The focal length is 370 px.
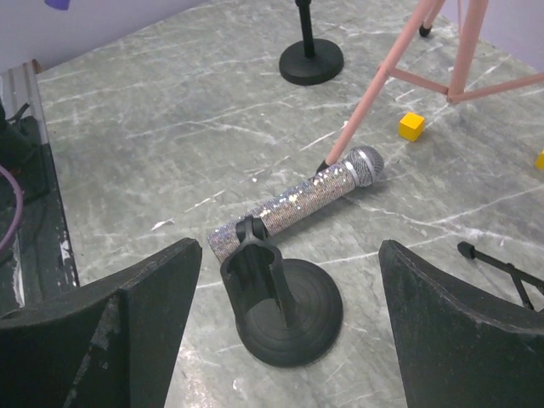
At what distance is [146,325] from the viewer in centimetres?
10.6

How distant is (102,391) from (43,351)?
2.4 centimetres

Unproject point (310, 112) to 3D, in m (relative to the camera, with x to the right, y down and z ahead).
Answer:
(0.060, -0.140, 0.563)

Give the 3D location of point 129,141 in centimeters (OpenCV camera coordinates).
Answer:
(-22.6, -10.0, 60.8)

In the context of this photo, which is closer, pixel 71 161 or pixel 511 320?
pixel 511 320

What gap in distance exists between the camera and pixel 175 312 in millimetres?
128

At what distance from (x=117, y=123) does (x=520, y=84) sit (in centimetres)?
59.1

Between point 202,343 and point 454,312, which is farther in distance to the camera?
point 202,343

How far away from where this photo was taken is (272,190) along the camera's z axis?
495 millimetres

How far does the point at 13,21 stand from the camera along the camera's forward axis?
736 millimetres

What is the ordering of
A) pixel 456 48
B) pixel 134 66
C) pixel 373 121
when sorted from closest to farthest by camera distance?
1. pixel 373 121
2. pixel 456 48
3. pixel 134 66

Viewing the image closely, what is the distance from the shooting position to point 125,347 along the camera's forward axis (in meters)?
0.094

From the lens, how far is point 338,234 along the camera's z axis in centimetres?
44.0

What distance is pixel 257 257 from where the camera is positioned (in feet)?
0.772

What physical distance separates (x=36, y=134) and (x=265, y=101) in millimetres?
397

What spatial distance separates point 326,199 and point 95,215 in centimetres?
32.7

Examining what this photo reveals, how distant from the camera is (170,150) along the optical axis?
1.890 ft

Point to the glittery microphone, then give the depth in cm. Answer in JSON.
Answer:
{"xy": [300, 204], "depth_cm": 43.4}
